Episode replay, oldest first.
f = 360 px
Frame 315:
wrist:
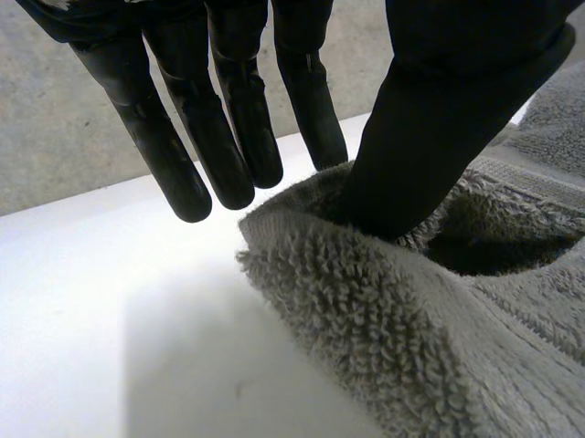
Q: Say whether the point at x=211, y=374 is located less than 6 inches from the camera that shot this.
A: No.
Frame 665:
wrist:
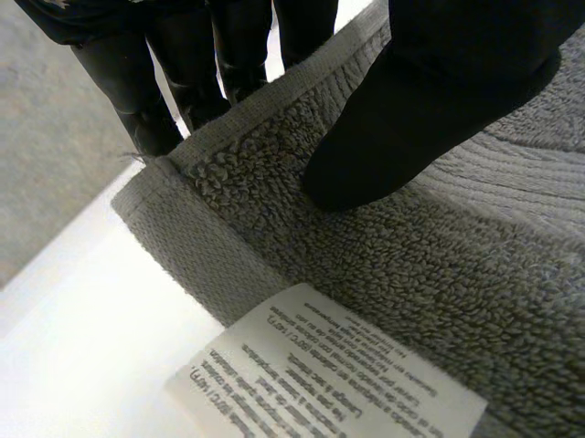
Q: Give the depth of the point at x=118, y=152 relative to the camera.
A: Approx. 20.3 inches.
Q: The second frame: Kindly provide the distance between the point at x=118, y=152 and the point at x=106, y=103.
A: Approx. 2.6 inches.
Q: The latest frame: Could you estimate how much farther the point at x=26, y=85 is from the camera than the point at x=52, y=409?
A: Approx. 6.4 inches.
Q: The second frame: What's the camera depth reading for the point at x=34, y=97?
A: Approx. 17.6 inches.
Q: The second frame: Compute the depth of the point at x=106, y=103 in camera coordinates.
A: Approx. 19.3 inches.
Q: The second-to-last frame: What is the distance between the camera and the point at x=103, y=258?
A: Approx. 15.4 inches.
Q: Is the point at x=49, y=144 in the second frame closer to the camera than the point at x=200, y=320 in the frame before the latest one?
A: No.
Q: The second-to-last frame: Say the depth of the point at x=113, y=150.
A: Approx. 22.5 inches.
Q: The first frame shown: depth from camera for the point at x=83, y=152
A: Approx. 21.8 inches.
